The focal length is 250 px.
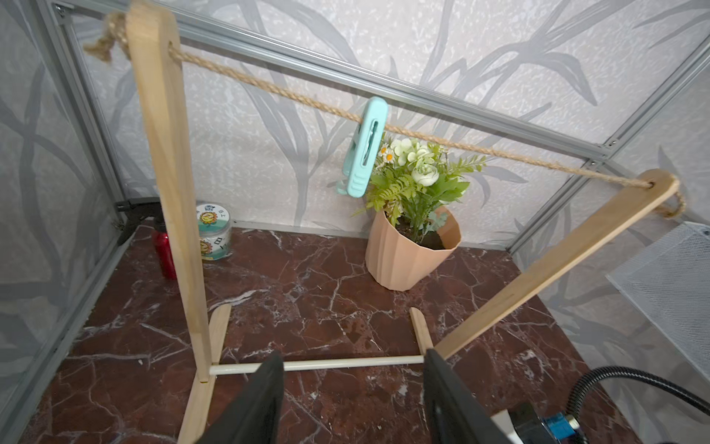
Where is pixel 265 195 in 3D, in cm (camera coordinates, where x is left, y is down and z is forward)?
(22.3, -6.1, 63.0)

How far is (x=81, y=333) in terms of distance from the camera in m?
0.392

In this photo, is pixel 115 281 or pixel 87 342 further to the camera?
pixel 115 281

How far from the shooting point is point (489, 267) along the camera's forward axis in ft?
2.691

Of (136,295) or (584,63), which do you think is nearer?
(136,295)

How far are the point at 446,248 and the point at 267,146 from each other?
0.466 metres

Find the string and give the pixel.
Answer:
[269, 89]

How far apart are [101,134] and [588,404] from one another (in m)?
1.154

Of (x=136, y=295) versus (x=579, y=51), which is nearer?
(x=136, y=295)

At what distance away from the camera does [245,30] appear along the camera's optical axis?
1.305 feet

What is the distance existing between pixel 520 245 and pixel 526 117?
1.620 feet

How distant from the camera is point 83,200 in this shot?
461 millimetres

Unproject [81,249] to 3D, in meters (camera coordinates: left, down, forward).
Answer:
(0.513, 0.051, 0.466)

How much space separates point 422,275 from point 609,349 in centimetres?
59.2

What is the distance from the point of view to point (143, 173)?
53.1 cm

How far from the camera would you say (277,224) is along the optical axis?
696mm

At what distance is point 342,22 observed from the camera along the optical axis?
1.399ft

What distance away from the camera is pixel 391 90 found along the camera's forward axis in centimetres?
48.5

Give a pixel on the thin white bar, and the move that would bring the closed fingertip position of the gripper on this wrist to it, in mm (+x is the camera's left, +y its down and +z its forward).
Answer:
(346,363), offset (13, 197, 365)
